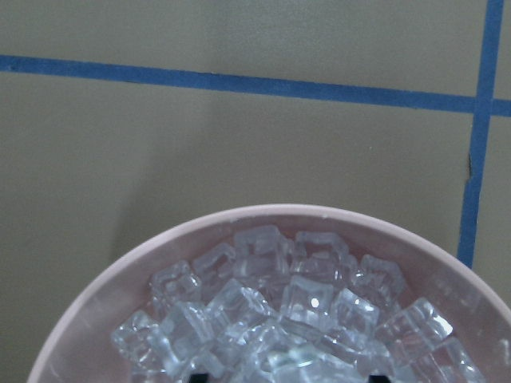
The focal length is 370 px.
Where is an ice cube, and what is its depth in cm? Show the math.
Position in the image: (306, 298)
Endpoints: (283, 295), (329, 308)
Apparent size = sqrt((329 - 283)^2 + (308 - 295)^2) = 48 px
True size: about 2.2 cm
Depth = focal length * true size / apparent size = 370 * 2.2 / 48 = 17.0 cm
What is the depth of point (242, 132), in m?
0.226
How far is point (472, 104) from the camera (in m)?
0.223
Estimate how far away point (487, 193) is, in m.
0.224
